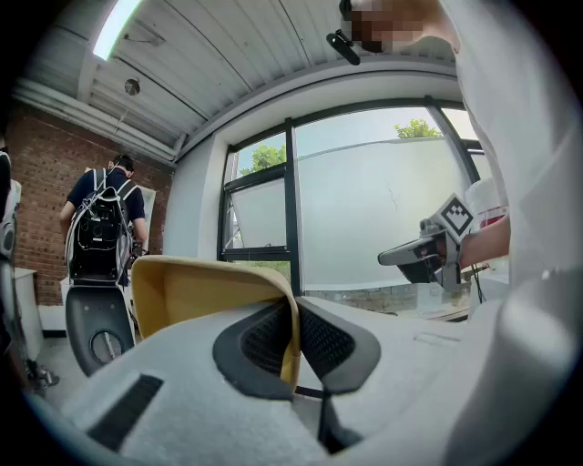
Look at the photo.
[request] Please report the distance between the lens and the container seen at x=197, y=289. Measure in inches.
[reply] 4.6
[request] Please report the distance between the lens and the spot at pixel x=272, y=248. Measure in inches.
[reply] 46.7
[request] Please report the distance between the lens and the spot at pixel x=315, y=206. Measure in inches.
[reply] 47.2
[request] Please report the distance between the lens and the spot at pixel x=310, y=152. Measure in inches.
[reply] 50.9
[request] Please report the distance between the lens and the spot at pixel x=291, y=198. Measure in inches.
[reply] 46.2
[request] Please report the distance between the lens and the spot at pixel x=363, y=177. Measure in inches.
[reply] 42.5
